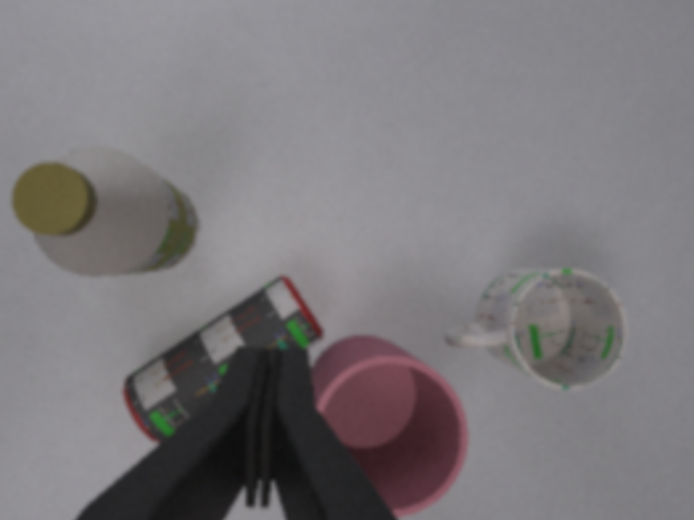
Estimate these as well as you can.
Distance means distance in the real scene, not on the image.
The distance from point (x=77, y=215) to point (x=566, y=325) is 36.3 centimeters.
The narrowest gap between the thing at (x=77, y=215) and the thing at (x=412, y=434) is 12.1 centimeters.
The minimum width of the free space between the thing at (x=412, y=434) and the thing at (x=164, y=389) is 1.0 centimeters.
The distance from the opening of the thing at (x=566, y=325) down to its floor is 6.7 centimeters.
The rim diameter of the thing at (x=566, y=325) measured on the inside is 7.2 centimeters.
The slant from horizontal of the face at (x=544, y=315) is 0°.
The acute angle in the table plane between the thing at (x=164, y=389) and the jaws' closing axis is 35°.
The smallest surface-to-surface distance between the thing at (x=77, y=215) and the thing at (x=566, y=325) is 18.9 centimeters.
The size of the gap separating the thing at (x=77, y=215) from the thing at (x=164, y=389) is 4.8 centimeters.
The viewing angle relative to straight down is 7°.
